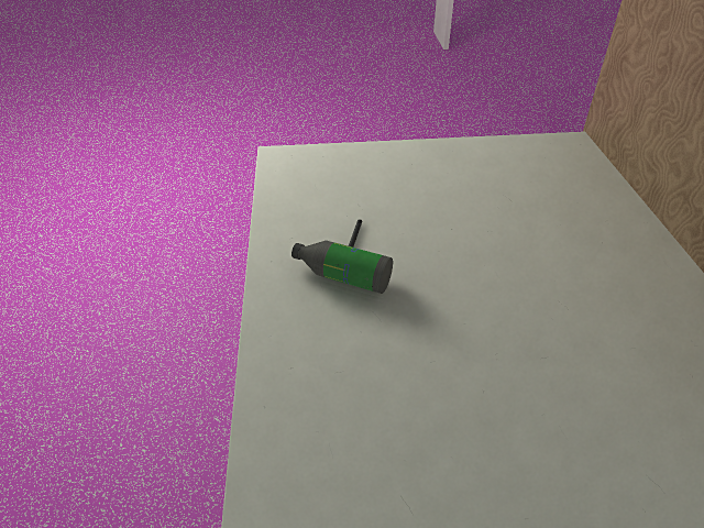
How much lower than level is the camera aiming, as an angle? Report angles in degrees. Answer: ~41°.
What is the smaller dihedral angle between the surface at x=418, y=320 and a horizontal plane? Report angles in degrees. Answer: ~0°.
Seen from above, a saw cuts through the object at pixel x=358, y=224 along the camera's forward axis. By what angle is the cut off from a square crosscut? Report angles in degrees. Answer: ~77°.
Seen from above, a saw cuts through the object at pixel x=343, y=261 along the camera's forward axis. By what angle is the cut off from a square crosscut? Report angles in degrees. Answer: ~23°.
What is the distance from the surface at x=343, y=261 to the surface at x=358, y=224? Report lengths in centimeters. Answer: ~18 centimetres.
